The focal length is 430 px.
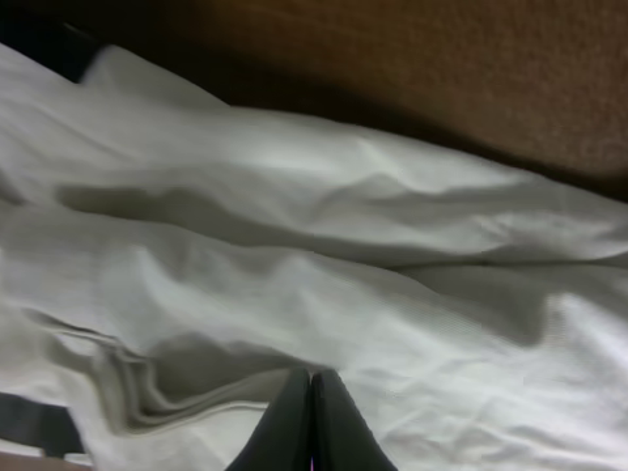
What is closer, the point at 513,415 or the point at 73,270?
the point at 73,270

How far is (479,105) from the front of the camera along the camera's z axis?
0.425ft

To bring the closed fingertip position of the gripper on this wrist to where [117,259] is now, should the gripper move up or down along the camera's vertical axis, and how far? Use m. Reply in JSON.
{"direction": "up", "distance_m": 0.028}

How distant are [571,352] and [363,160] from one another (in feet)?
0.267

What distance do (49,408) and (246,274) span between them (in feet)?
0.414

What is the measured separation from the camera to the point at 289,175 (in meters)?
0.122

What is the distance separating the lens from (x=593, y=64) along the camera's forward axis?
124 millimetres

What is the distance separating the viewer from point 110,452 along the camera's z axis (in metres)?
0.153

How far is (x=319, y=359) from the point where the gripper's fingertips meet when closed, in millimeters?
33

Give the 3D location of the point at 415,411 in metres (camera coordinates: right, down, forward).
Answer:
(0.034, 0.059, 0.143)

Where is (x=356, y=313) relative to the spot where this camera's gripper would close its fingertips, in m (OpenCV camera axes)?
(0.013, -0.013, 0.026)

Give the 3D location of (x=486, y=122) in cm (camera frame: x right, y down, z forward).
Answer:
(5.3, -3.5, 13.1)

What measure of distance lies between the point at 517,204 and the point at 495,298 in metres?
0.029

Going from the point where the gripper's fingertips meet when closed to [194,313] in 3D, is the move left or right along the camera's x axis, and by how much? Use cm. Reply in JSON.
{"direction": "left", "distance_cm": 3.3}

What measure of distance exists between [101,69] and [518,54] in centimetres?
11.6

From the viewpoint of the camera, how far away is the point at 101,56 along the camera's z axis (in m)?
0.106

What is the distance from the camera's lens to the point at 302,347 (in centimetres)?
12.6

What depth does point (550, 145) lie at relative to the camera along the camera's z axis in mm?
133

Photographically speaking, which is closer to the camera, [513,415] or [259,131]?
[259,131]

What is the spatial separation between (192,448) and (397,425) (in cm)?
7.3

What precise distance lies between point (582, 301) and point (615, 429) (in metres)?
0.050

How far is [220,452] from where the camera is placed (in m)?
0.152

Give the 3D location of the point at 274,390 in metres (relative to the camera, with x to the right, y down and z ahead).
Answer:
(-0.012, 0.048, 0.130)

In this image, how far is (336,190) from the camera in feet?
0.406
